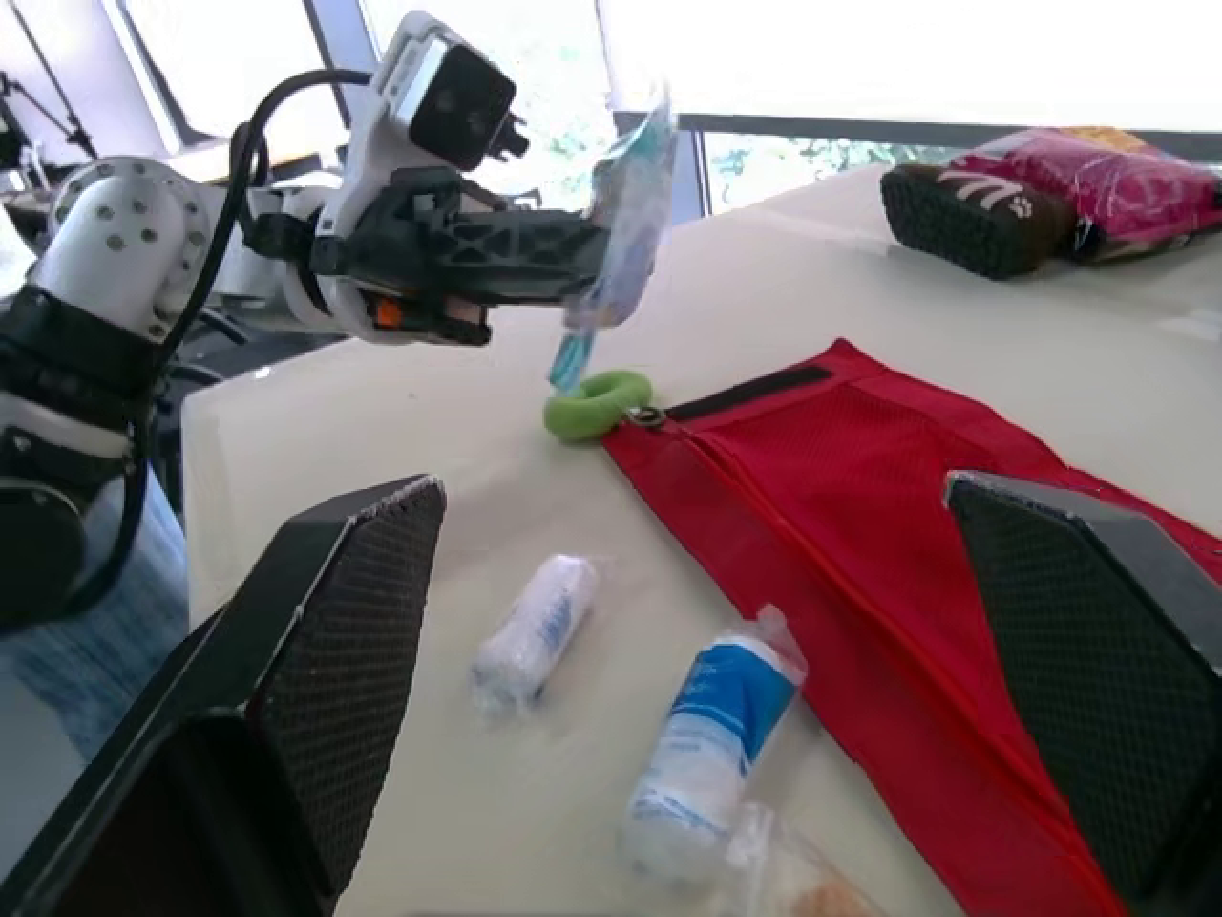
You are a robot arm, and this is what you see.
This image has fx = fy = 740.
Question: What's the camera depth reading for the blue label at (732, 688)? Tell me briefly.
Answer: The blue label at (732, 688) has a depth from the camera of 25.4 cm.

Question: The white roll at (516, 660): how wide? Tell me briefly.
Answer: The real width of the white roll at (516, 660) is roughly 2.7 cm.

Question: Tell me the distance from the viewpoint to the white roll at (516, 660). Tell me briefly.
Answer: From where the picture was taken, the white roll at (516, 660) is about 29.9 cm away.

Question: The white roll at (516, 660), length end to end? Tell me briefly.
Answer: The real-world length of the white roll at (516, 660) comes to approximately 7.5 cm.

